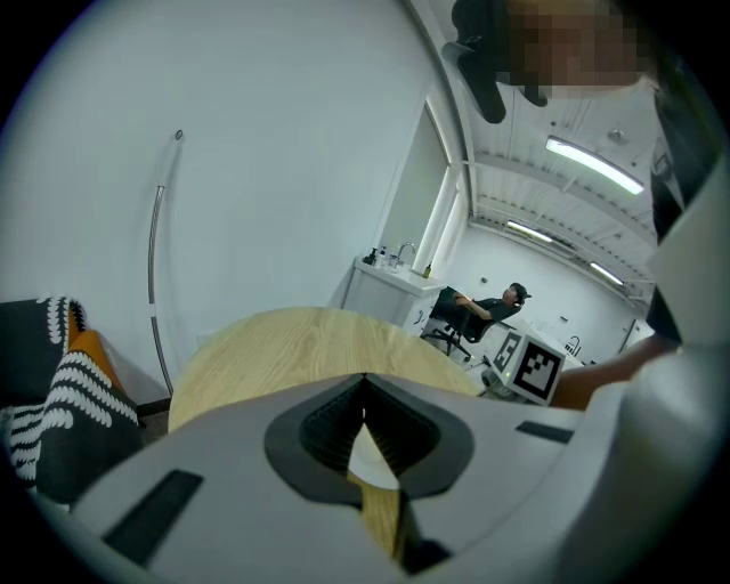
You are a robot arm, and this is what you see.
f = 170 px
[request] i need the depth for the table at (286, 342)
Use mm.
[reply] 339 mm.
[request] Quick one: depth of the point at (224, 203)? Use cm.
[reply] 44.9 cm.
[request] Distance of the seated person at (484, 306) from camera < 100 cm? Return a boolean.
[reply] False
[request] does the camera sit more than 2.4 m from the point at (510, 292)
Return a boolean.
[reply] False
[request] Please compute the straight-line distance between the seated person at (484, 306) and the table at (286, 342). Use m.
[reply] 2.064 m.
